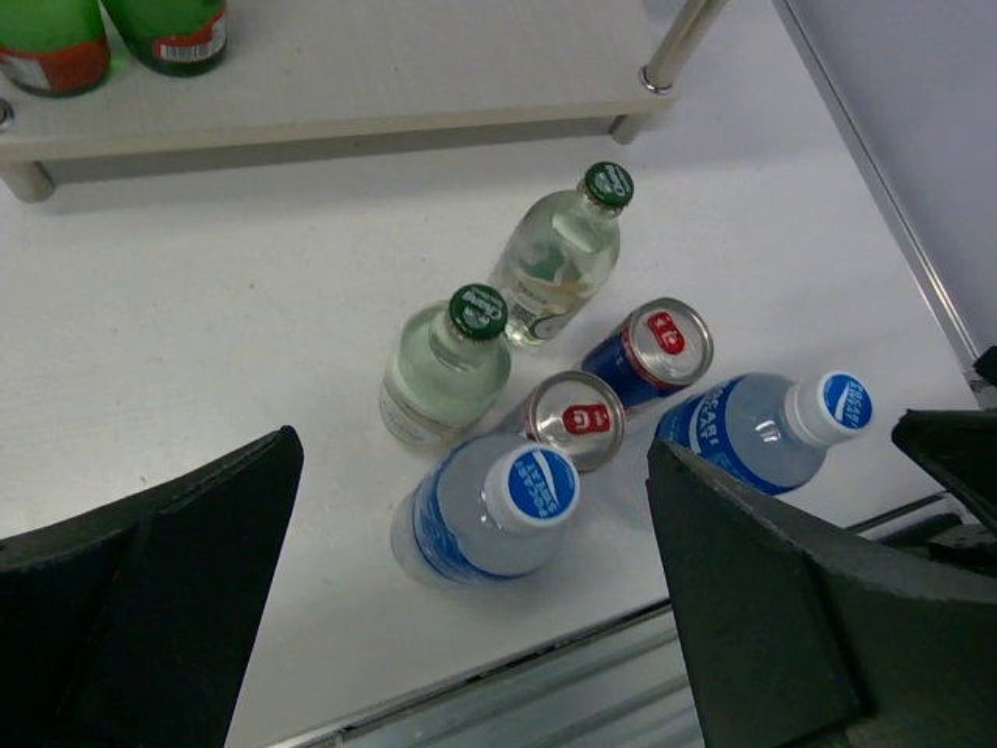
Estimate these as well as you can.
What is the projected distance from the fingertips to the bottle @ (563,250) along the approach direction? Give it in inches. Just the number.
7.6

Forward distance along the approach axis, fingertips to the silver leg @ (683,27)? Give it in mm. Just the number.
401

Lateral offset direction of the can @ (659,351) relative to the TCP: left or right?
right

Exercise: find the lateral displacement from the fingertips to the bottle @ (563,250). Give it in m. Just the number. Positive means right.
+0.041

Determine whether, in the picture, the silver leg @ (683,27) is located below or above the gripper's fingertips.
above

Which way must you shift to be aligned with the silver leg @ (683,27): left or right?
right

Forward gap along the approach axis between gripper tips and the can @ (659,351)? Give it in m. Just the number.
0.142

